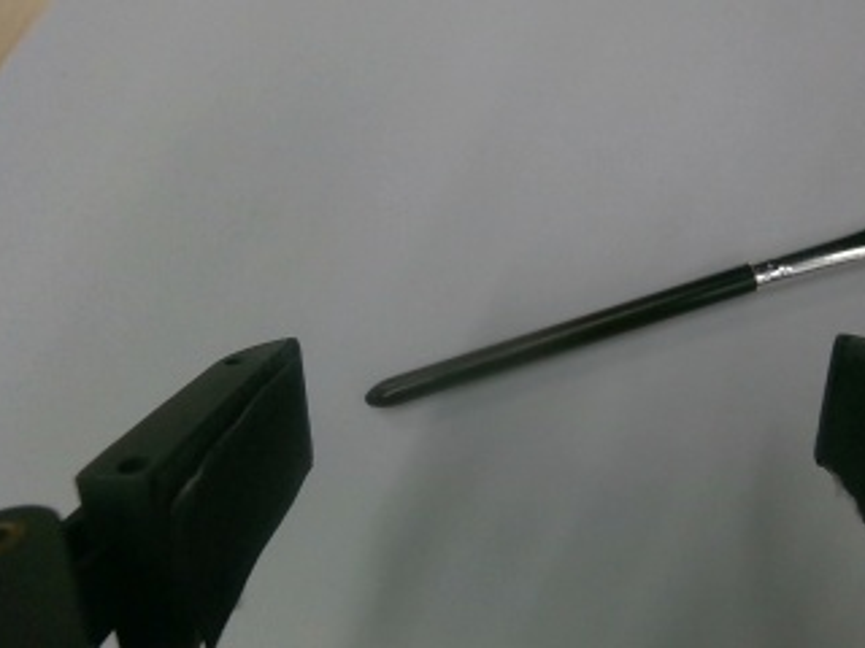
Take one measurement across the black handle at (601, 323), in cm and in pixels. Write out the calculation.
Physical size ≈ 10.4 cm
Edges: (369, 398), (753, 276)
Size in pixels = sqrt((753 - 369)^2 + (398 - 276)^2) = 403 px
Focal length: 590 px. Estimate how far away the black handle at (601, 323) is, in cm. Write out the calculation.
Depth = focal length * physical size / size in pixels = 590 * 10.4 / 403 = 15.2 cm
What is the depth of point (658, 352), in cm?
15.0
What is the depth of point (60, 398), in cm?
16.6
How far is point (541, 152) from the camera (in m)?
0.162
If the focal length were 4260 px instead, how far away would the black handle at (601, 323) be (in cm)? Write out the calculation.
Depth = focal length * physical size / size in pixels = 4260 * 10.4 / 403 = 109.9 cm
